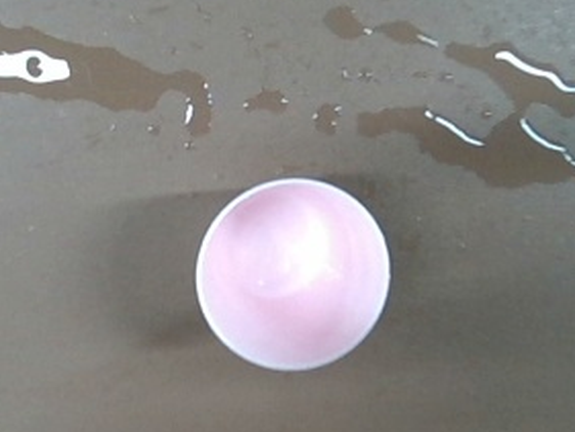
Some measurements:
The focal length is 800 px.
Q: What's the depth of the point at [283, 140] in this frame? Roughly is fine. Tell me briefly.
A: Roughly 395 mm.
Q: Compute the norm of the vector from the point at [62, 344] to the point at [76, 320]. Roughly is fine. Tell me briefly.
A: 15 mm or so.
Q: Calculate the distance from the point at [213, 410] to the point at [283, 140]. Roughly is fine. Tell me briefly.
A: Roughly 143 mm.
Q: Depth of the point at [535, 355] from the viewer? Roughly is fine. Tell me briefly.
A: Maybe 427 mm.
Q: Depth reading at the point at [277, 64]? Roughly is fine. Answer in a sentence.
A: I'd estimate 390 mm.
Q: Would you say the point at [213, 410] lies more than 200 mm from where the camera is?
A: yes
